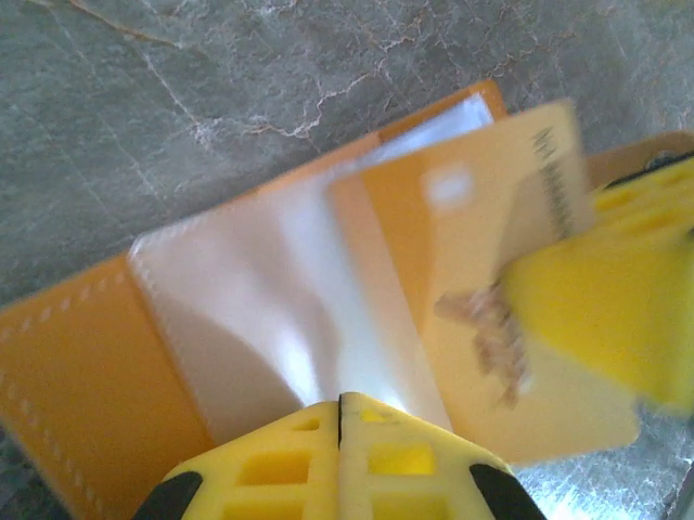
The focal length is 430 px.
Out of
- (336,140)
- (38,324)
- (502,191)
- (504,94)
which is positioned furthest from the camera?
(504,94)

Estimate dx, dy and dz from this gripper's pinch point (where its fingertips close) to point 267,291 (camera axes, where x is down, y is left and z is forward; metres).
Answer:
(-0.028, 0.018, 0.003)

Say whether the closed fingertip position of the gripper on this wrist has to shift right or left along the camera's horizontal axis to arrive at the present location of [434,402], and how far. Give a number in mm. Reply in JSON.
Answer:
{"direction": "right", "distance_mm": 23}

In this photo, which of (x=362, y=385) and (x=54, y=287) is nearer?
(x=54, y=287)

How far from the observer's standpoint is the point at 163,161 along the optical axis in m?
0.09

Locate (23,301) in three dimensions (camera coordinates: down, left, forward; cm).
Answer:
(0.7, 5.5, 7.3)

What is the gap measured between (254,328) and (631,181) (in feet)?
0.32

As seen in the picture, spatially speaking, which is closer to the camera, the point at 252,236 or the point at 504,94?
the point at 252,236

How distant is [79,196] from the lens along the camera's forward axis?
0.264ft

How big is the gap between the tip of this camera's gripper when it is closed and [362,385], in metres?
0.01

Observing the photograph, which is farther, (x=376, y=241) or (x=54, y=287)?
(x=376, y=241)

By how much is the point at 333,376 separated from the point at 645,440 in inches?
6.75

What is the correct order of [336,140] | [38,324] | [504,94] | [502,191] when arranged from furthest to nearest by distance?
[504,94] > [336,140] > [502,191] > [38,324]

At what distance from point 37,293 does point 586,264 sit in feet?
0.33

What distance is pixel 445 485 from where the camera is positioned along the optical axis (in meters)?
0.06

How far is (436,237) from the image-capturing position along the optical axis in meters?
0.10

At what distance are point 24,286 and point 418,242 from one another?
0.264ft

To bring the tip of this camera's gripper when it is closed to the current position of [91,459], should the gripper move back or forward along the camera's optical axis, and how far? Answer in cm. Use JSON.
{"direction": "back", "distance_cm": 1.9}

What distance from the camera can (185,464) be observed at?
6.5 cm

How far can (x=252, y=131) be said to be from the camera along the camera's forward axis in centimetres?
10.2

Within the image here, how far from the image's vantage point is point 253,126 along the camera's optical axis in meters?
0.10

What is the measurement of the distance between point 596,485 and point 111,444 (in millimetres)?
174

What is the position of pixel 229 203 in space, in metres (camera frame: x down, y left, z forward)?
(-0.013, 0.025, 0.097)

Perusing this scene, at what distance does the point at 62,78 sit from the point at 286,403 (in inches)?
3.16

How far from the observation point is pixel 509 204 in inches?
3.76

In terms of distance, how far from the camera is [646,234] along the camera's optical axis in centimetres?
7.8

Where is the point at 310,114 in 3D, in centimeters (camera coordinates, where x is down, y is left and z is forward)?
(-3.9, 0.8, 11.2)
